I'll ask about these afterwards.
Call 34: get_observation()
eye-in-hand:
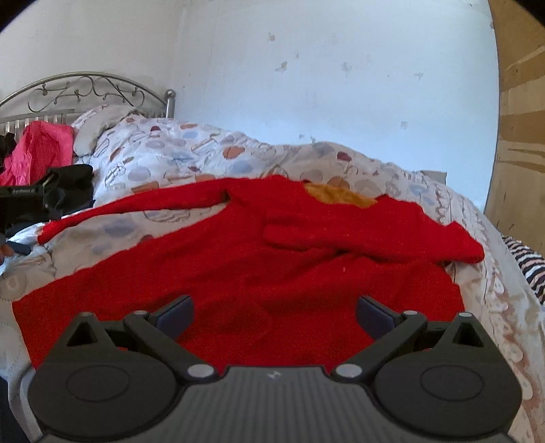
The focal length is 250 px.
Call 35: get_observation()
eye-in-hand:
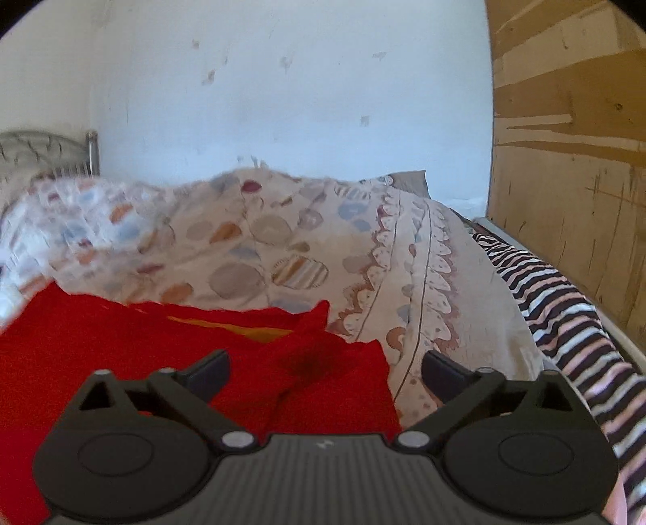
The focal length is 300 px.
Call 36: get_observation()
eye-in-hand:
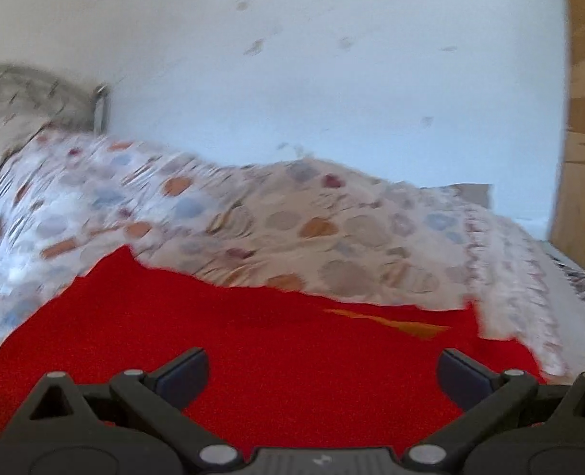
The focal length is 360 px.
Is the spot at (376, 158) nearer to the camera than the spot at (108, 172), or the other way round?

the spot at (108, 172)

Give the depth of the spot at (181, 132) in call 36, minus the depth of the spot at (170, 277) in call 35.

1236 millimeters

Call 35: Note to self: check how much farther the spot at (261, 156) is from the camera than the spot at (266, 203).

753 millimeters

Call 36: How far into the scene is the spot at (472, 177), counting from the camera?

1272 millimeters

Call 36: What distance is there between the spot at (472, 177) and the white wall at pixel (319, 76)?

743 millimeters

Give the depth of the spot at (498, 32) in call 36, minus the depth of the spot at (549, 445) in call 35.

1052 millimeters

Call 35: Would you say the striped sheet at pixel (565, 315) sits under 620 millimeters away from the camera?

yes

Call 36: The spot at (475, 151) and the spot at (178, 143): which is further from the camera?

the spot at (178, 143)

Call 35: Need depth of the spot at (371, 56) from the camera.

1033 millimeters

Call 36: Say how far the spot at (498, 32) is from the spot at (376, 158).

773 millimeters

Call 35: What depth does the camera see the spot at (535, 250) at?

798 millimeters

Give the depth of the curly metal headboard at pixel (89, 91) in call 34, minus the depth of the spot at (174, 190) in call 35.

448 millimeters

